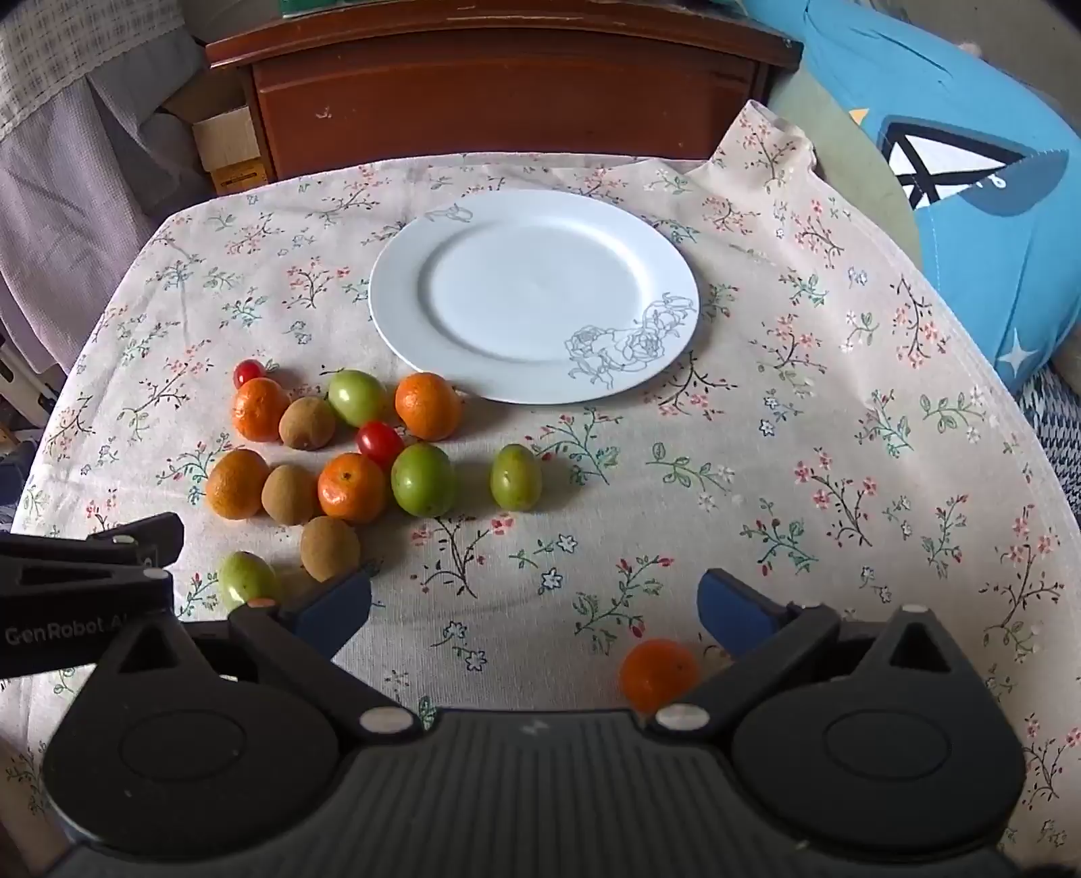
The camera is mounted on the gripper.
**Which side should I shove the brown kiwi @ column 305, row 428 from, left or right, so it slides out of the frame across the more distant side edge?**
left

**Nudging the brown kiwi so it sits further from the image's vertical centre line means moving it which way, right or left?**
left

